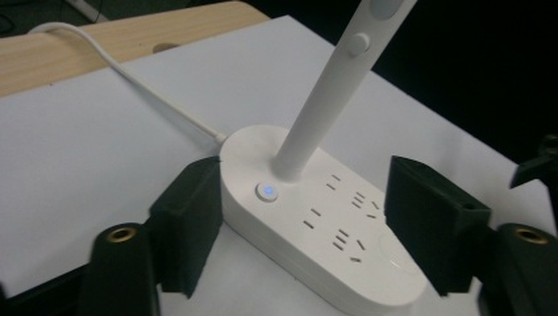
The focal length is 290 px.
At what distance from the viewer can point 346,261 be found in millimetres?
187

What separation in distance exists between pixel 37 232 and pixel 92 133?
8.1 cm

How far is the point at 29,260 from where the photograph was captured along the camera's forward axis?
15.2cm

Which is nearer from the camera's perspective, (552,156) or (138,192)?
(138,192)

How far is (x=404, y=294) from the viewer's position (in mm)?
186

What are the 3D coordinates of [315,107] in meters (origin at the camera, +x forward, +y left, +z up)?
(0.169, -0.021, 0.030)

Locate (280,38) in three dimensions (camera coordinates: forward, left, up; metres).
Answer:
(0.437, -0.003, 0.183)

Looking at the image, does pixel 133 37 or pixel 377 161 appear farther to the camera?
pixel 133 37

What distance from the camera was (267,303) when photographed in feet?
0.598

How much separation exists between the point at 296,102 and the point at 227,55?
0.342 ft

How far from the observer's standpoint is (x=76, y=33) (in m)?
0.293

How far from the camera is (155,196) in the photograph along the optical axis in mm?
201

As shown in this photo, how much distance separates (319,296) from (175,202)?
0.529 ft

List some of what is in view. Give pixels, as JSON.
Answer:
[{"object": "white power cord", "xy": [132, 79]}]

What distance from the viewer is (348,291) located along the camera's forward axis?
0.585 ft

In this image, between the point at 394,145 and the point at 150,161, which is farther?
the point at 394,145

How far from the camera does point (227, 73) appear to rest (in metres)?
0.330
